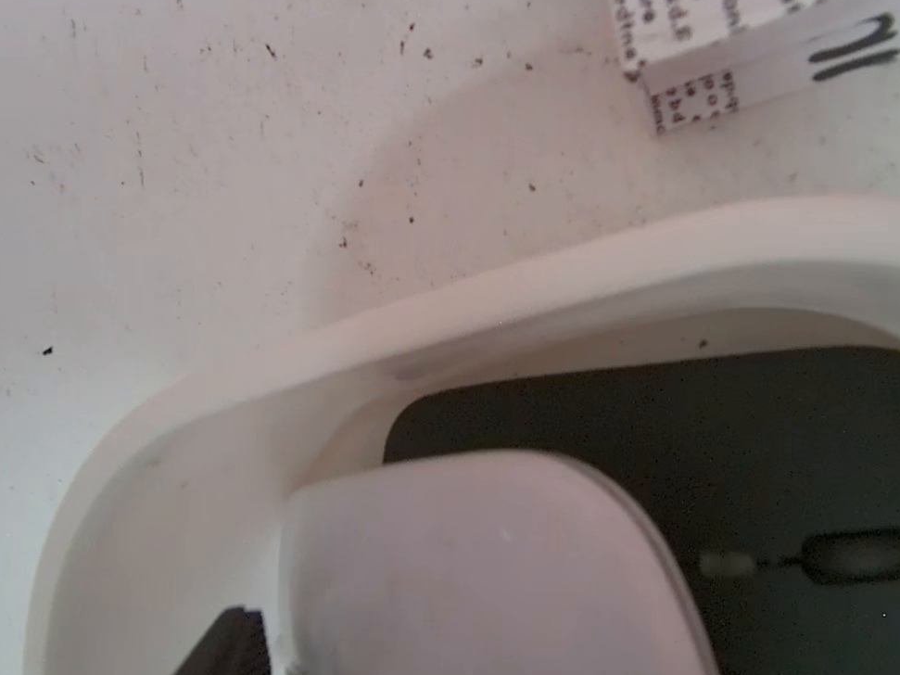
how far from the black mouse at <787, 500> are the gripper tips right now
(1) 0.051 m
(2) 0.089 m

1

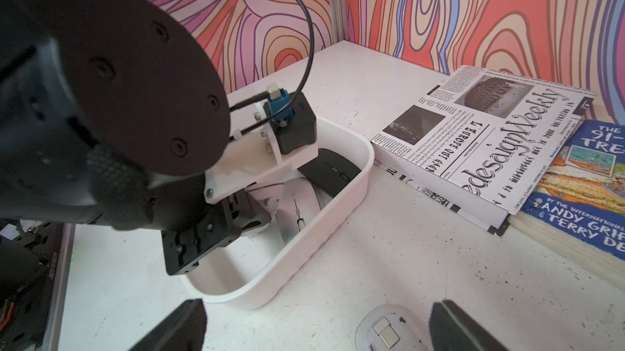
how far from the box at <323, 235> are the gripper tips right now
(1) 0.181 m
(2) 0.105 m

1

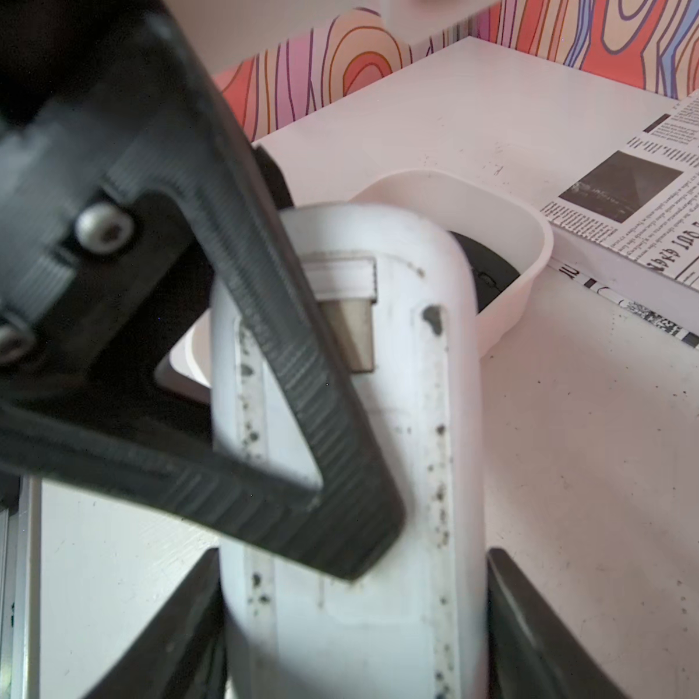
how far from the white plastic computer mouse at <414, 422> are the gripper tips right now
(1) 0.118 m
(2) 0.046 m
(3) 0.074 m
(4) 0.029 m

2

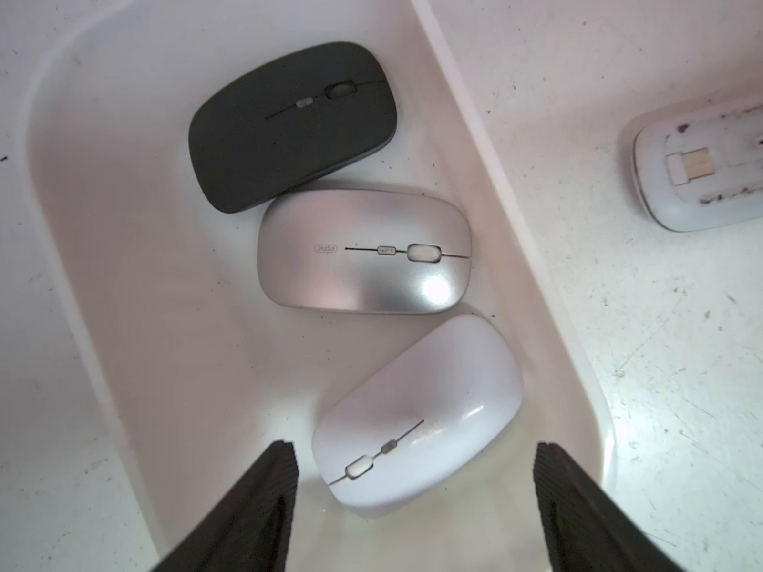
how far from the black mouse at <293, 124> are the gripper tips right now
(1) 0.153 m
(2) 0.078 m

1

